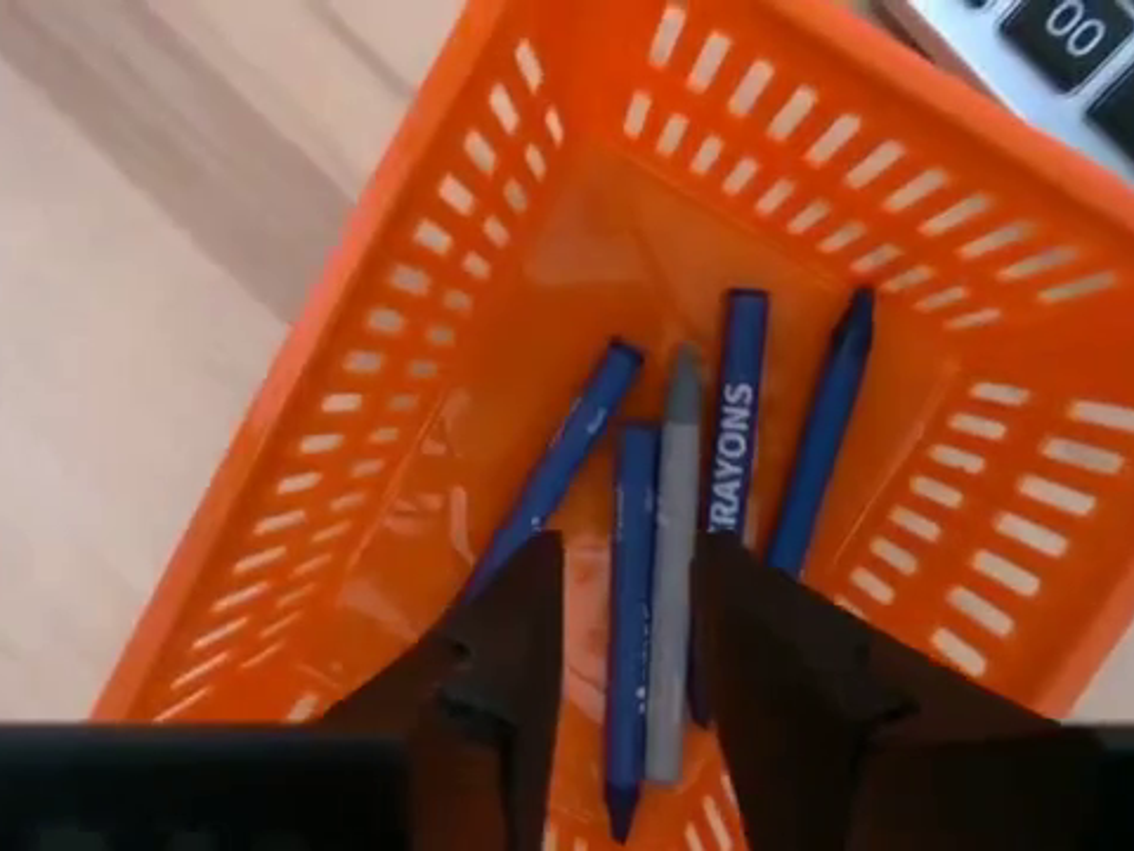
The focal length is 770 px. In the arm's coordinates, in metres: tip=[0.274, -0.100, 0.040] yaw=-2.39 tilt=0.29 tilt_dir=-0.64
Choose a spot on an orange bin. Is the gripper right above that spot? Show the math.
Orange bin: pixel (660, 152)
Going straight down, the gripper lands at: (629, 510)
Gap right in the picture ≈ 0.006 m
Gap up in the picture ≈ 0.067 m
Picture right, in the arm's axes = (cos(yaw), sin(yaw)) = (cos(-2.39), sin(-2.39)) = (-0.731, -0.683)
Picture up, in the arm's axes = (-sin(yaw), cos(yaw)) = (0.683, -0.731)
Move = gap right × picture right + gap up × picture up = 0.006 × (-0.731, -0.683) + 0.067 × (0.683, -0.731) = (0.041, -0.053) m
New position = tip + move = (0.274, -0.100) + (0.041, -0.053) = (0.315, -0.153) m
Distance to move = √(0.041² + (-0.053)²) = 0.067 m
Lined up (within 0.02 m)? 0.067 ≥ 0.02, so no
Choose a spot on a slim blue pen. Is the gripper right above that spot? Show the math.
Slim blue pen: pixel (613, 377)
Going straight down, the gripper lands at: (629, 510)
Gap right in the picture ≈ -0.004 m
Gap up in the picture ≈ 0.027 m
Picture right, in the arm's axes = (cos(yaw), sin(yaw)) = (cos(-2.39), sin(-2.39)) = (-0.731, -0.683)
Picture up, in the arm's axes = (-sin(yaw), cos(yaw)) = (0.683, -0.731)
Move = gap right × picture right + gap up × picture up = -0.004 × (-0.731, -0.683) + 0.027 × (0.683, -0.731) = (0.021, -0.017) m
New position = tip + move = (0.274, -0.100) + (0.021, -0.017) = (0.295, -0.117) m
Distance to move = √(0.021² + (-0.017)²) = 0.027 m
Lined up (within 0.02 m)? 0.027 ≥ 0.02, so no
